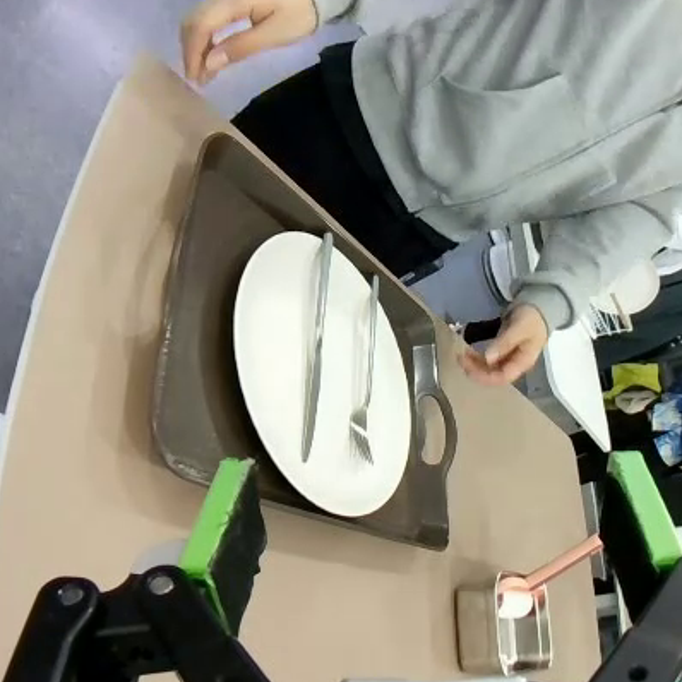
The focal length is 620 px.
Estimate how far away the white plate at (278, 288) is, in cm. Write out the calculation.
Actual size ~ 25.0 cm
Edge pixels: (287, 234), (357, 515)
Apparent size = sqrt((357 - 287)**2 + (515 - 234)**2) = 290 px
Distance from the camera = focal length * actual size / apparent size = 620 * 25.0 / 290 = 53.4 cm
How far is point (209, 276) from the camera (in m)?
0.46
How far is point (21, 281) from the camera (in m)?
1.10
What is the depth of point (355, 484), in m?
0.52
